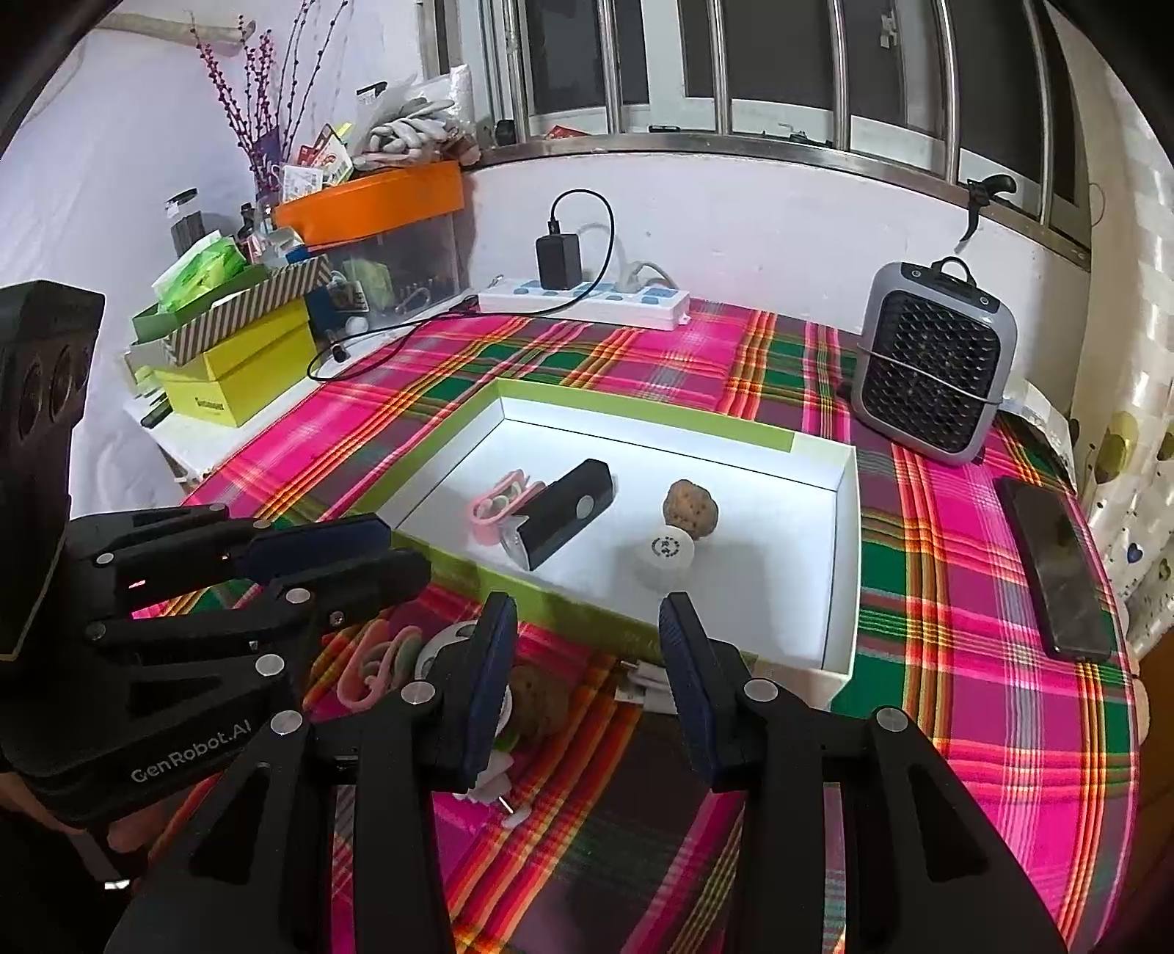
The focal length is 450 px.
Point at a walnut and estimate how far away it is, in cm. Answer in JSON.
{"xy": [690, 508], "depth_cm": 21.6}
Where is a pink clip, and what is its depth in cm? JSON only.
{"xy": [495, 505], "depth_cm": 24.4}
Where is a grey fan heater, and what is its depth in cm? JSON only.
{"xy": [935, 339], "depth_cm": 22.2}
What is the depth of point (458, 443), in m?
0.29
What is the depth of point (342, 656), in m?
0.19
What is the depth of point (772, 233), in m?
0.44
